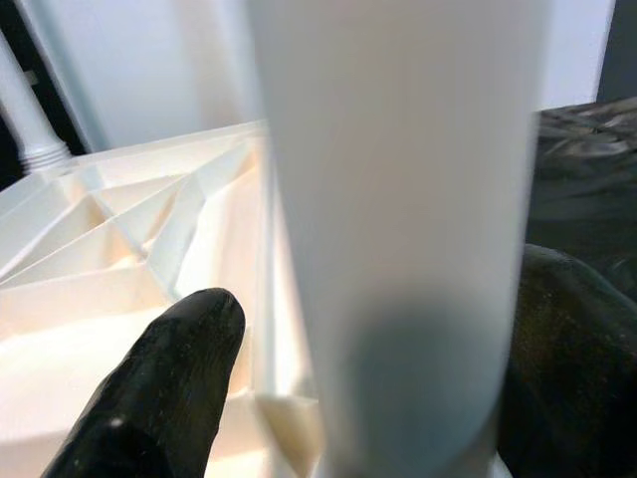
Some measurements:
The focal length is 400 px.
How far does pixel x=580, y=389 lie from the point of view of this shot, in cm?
6.0cm
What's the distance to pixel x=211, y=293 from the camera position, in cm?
9.1cm
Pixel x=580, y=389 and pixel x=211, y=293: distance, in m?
0.071m
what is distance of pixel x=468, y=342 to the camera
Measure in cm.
6.1cm
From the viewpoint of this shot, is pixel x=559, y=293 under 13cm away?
yes
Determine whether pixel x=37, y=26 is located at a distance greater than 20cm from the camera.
yes
